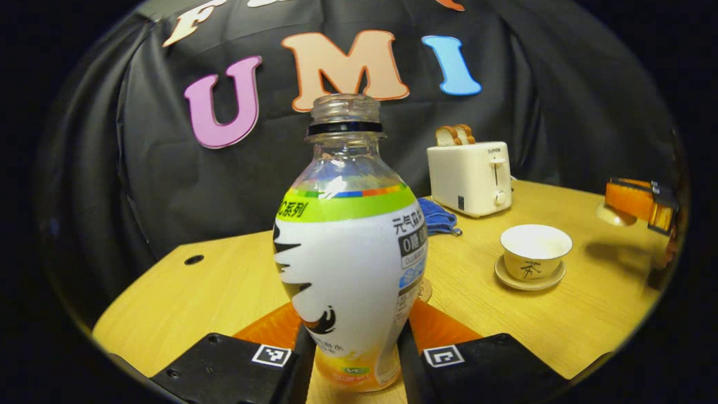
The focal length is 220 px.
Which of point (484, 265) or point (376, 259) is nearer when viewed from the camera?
point (376, 259)

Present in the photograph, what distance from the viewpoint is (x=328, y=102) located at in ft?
0.256

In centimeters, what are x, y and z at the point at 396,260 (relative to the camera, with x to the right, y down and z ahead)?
(1.2, 2.2, 7.0)

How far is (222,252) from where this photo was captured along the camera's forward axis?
0.453 m

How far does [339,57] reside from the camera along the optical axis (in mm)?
539

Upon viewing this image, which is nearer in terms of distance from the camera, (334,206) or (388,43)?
(334,206)

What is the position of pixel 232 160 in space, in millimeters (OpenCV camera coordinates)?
(-399, -146, 600)

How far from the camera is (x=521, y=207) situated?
1.447 ft

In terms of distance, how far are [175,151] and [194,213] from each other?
248 millimetres

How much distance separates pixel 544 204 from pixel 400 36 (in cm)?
76.1

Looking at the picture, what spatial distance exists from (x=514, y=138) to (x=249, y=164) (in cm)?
97.9

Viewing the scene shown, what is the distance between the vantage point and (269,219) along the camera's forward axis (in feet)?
2.211

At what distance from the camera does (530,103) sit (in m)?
0.636

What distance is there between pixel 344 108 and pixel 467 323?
9.05 inches

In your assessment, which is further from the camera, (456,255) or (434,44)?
(434,44)

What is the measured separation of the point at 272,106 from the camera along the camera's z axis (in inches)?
22.28

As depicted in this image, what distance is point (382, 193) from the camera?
0.075 metres

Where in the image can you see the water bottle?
[350, 250]
